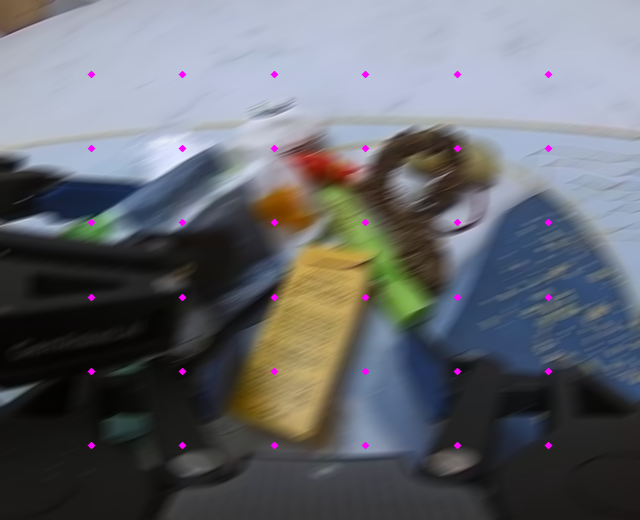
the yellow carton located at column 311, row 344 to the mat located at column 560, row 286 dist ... 12.2 centimeters.
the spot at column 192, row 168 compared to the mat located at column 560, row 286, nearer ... The spot at column 192, row 168.
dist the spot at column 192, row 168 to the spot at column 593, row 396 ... 14.9 centimeters.
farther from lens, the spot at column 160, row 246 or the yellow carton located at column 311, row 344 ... The yellow carton located at column 311, row 344.
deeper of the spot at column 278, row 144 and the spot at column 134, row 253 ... The spot at column 278, row 144.
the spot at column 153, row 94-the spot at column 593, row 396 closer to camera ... The spot at column 593, row 396.
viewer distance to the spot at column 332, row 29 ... 33.2 centimeters.
